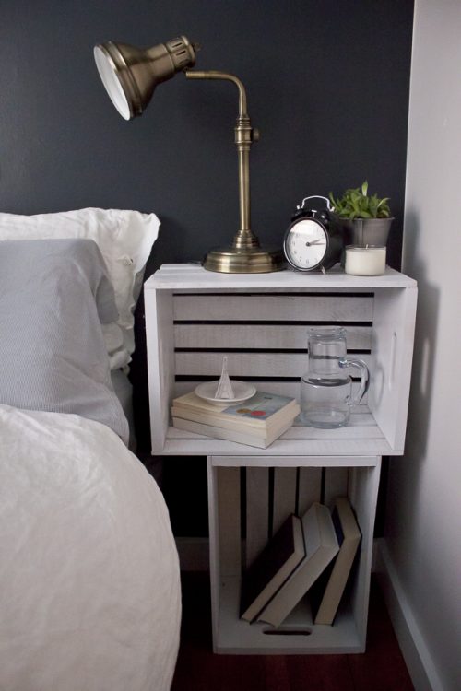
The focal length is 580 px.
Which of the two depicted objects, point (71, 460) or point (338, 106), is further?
point (338, 106)

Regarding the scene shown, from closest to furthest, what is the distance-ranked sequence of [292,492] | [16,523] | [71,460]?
[16,523] < [71,460] < [292,492]

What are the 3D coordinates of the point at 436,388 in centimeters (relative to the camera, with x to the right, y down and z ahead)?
(46, 10, 130)

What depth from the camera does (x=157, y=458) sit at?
5.50 ft

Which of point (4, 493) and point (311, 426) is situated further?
point (311, 426)

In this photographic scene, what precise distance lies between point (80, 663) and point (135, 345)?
103cm

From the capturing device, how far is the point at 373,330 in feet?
5.08

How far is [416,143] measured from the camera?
1.42m

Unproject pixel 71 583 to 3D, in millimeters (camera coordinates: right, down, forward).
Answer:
(-191, 287, 697)

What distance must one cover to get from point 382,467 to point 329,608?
1.44ft

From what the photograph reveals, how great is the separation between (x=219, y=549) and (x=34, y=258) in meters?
0.99

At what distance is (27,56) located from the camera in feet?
4.86

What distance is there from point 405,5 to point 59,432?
1.29 meters

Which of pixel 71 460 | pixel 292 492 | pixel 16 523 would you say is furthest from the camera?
pixel 292 492

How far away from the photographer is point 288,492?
1.67 meters

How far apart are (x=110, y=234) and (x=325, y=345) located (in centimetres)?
62

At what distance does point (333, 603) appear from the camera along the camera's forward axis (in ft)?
4.92

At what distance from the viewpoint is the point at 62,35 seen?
1.47 metres

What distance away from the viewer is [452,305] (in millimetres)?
1204

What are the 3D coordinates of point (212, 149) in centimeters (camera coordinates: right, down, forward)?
(-5, -51, 152)

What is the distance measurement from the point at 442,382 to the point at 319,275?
362 millimetres

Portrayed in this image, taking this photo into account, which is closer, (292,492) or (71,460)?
(71,460)

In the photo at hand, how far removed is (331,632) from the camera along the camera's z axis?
1.50 m
